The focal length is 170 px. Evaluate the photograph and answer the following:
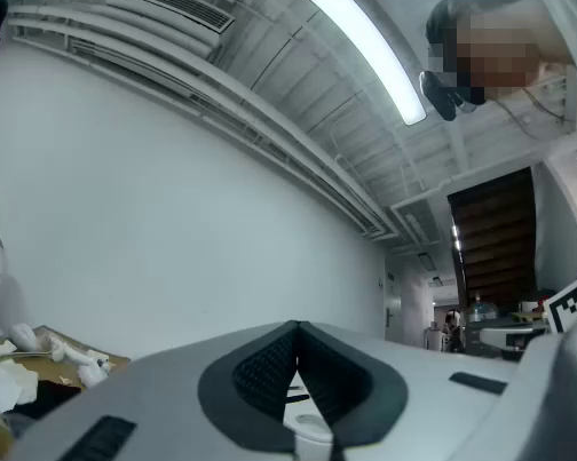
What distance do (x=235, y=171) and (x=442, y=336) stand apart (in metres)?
6.381

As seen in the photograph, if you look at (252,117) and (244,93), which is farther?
(252,117)

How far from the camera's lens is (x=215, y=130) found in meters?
1.446

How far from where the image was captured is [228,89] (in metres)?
1.350

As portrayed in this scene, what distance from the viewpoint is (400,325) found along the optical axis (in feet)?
9.041

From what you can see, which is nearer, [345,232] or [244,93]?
[244,93]

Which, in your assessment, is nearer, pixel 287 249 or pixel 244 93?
pixel 244 93

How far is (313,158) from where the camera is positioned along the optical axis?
1.720 m

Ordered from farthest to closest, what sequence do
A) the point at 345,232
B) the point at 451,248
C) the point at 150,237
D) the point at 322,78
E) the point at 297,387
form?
the point at 451,248 > the point at 345,232 > the point at 322,78 > the point at 297,387 > the point at 150,237

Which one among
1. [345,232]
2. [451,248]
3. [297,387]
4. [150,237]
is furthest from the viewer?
[451,248]

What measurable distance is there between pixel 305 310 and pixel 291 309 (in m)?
0.161

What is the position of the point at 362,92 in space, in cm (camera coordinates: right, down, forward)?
(63.6, -122.5, 122.6)

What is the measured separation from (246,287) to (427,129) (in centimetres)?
225.2

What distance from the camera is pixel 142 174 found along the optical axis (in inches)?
38.11

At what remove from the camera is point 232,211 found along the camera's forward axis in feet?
4.406

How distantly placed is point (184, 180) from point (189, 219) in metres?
0.310

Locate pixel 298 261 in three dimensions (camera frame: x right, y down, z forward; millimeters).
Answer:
(91, 292, 1609)

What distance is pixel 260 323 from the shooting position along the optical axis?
1.198 metres

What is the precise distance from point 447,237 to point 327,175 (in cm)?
256.6

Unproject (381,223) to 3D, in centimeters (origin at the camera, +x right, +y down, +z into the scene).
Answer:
(137.7, -11.1, 237.1)

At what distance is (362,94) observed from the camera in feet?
4.073

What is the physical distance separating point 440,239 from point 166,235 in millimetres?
3871

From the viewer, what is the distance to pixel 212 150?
1374 mm
